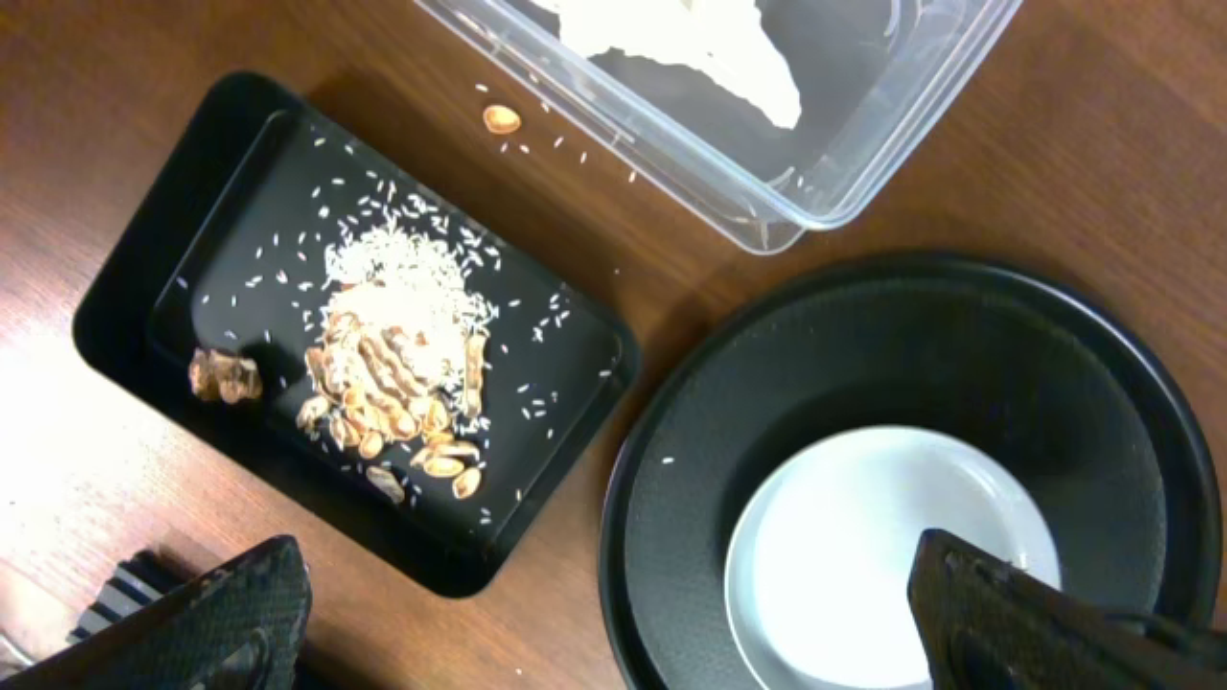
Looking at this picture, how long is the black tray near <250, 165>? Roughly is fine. 27 cm or so.
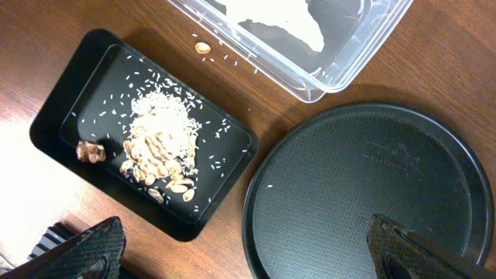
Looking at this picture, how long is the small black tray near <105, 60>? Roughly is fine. 27 cm or so.
